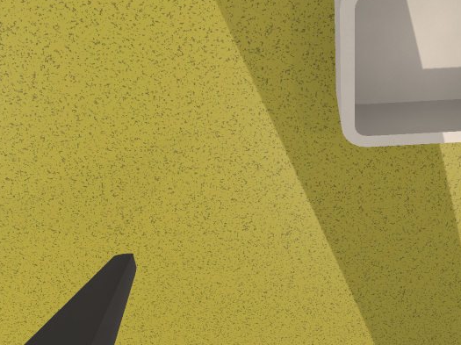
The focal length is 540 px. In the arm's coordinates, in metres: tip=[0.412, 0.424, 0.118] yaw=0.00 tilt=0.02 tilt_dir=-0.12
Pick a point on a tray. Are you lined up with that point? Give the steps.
Tray: pixel (445, 46)
Going straight down, the gripper lands at: (299, 28)
Gap right in the picture ≈ 0.069 m
Gap up in the picture ≈ -0.009 m
Picture right, in the arm's axes = (cos(yaw), sin(yaw)) = (cos(0.00), sin(0.00)) = (1.000, 0.000)
Picture up, in the arm's axes = (-sin(yaw), cos(yaw)) = (0.000, 1.000)
Move = gap right × picture right + gap up × picture up = 0.069 × (1.000, 0.000) + (-0.009) × (0.000, 1.000) = (0.069, -0.009) m
Target = tip + move = (0.412, 0.424) + (0.069, -0.009) = (0.481, 0.415) m
Distance to move = √(0.069² + (-0.009)²) = 0.070 m
Lined up (within 0.02 m)? 0.070 ≥ 0.02, so no
